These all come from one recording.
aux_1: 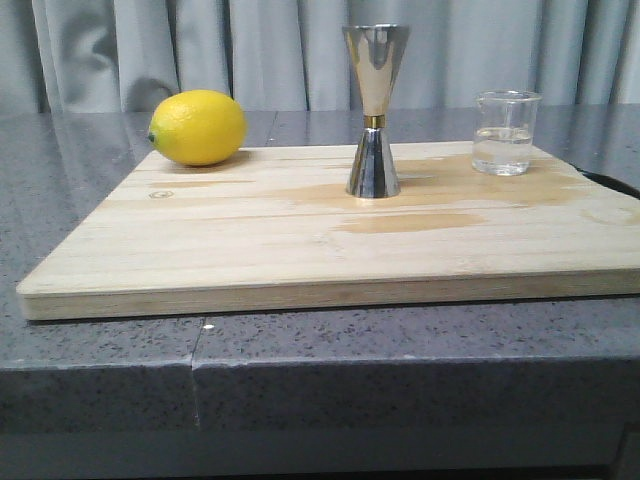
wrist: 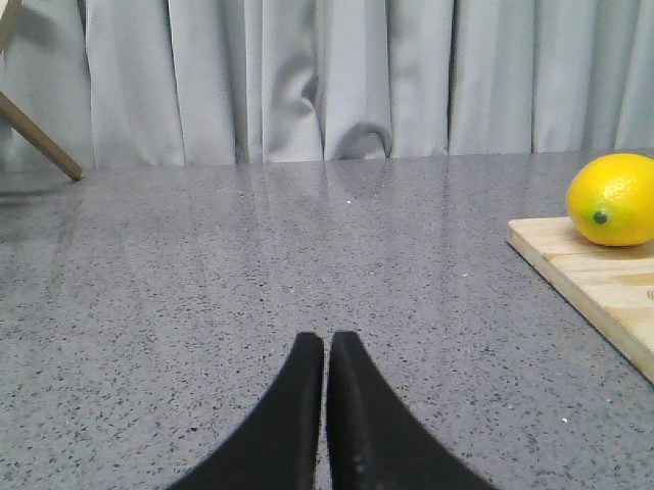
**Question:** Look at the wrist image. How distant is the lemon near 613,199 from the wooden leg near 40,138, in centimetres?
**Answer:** around 59.0 cm

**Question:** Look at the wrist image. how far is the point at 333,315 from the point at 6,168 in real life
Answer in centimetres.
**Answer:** around 65.0 cm

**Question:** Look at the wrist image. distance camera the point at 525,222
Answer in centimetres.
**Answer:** around 41.5 cm

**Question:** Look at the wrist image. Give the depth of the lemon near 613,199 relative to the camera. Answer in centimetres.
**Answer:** around 32.7 cm

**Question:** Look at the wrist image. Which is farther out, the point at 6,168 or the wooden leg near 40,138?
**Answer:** the point at 6,168

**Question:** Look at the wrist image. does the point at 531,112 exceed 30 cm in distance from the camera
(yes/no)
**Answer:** yes

